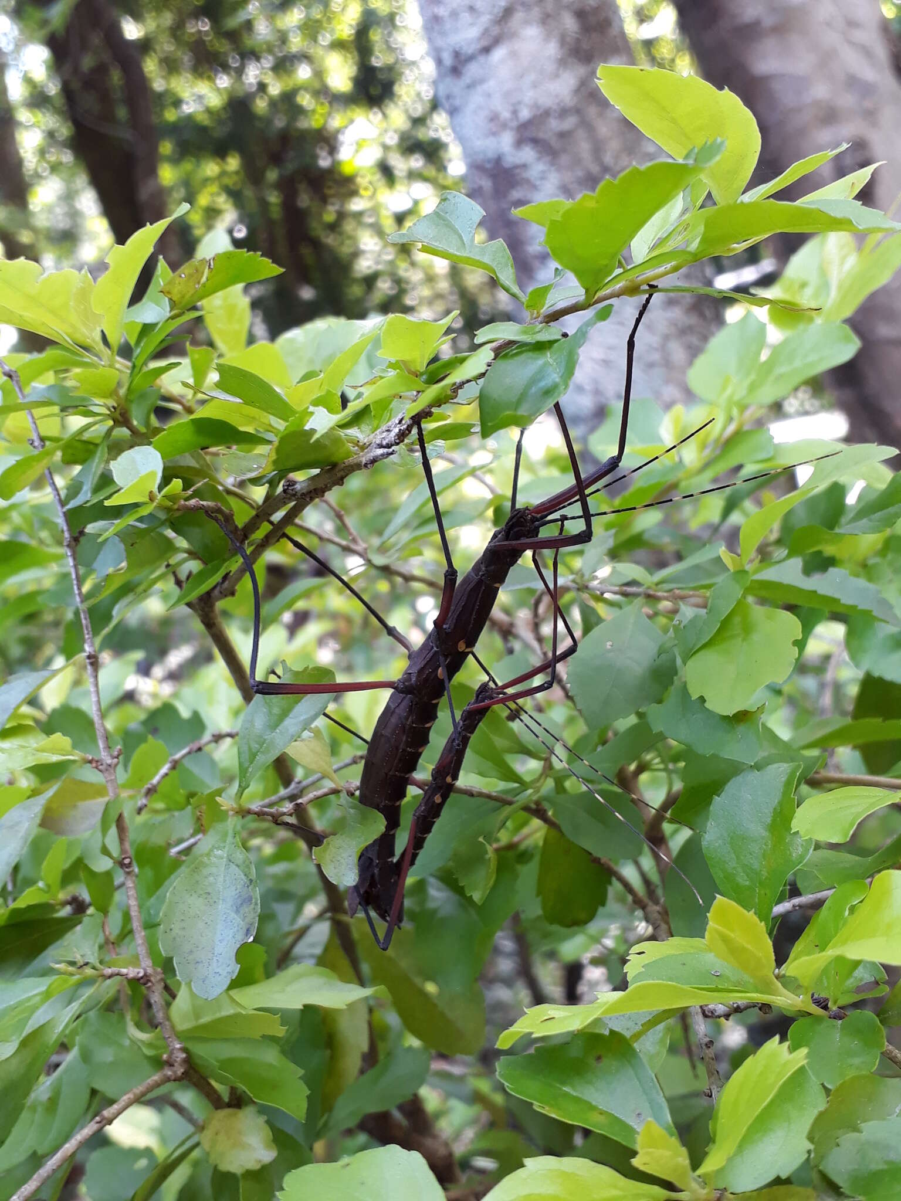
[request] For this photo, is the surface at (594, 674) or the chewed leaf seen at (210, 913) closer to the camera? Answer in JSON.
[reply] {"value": "chewed leaf seen at (210, 913)"}
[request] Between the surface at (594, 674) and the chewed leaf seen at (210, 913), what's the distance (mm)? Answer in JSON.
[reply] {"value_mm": 92}
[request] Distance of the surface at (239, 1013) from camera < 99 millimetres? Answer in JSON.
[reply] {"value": false}
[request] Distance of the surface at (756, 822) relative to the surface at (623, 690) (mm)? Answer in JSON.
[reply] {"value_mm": 47}
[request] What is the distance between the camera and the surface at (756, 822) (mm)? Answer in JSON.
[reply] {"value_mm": 175}
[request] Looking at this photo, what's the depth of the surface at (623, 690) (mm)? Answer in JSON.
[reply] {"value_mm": 215}
